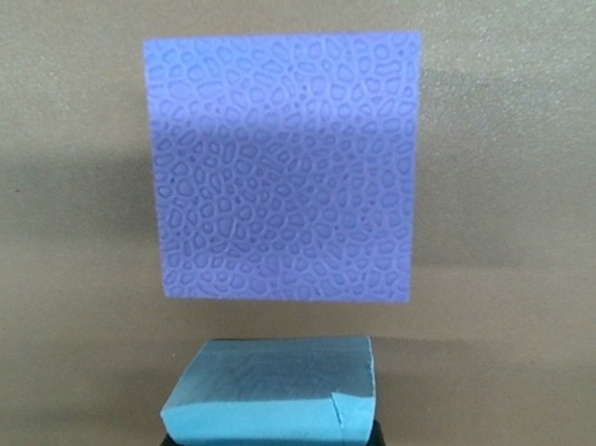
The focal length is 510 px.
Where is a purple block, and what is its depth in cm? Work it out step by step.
Location: (286, 132)
Edges: (282, 36), (282, 299)
Apparent span = 299 − 36 = 263 px
Physical span ≈ 5.8 cm
Depth = focal length × physical span / apparent span = 510 × 5.8 / 263 = 11.2 cm
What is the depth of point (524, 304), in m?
0.174
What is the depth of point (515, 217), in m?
0.166
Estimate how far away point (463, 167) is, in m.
0.164
